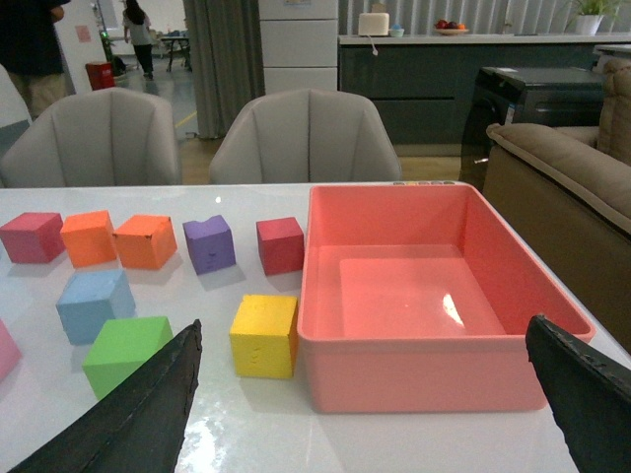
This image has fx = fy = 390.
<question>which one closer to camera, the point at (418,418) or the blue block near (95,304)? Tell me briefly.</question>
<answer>The closer one is the point at (418,418).</answer>
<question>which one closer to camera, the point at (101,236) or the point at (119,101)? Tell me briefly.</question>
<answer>The closer one is the point at (101,236).</answer>
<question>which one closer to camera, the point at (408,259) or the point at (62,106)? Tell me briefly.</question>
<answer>The closer one is the point at (408,259).</answer>
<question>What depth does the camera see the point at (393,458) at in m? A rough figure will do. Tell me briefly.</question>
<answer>Its depth is about 0.34 metres.</answer>
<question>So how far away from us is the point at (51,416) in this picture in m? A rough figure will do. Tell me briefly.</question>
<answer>The camera is 0.38 metres from the point at (51,416).</answer>
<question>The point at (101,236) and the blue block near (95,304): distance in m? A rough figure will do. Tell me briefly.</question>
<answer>Best guess: 0.19 metres.</answer>
